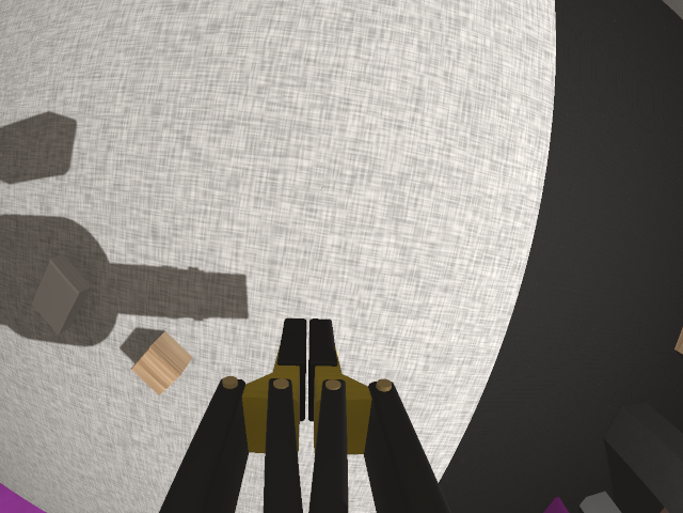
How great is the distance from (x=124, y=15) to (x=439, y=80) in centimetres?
20.8

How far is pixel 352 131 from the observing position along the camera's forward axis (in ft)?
0.590

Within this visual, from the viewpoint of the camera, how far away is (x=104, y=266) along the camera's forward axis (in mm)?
188

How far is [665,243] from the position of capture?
1.118 m

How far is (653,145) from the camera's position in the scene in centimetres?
101.6

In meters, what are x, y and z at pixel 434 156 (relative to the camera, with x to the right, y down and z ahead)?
(0.054, -0.057, 0.185)

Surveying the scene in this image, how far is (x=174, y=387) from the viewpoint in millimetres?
210

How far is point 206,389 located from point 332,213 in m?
0.147

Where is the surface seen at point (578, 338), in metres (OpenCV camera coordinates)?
(1.013, 0.342, 1.181)

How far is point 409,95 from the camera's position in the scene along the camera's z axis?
0.579 feet

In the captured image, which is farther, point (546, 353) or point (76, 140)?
point (546, 353)

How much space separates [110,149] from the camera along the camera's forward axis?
0.172 metres

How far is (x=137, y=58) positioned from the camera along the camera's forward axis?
0.528 feet

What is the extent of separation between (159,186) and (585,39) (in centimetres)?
154.2

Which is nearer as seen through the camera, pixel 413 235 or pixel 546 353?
pixel 413 235

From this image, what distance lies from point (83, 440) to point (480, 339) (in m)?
0.354
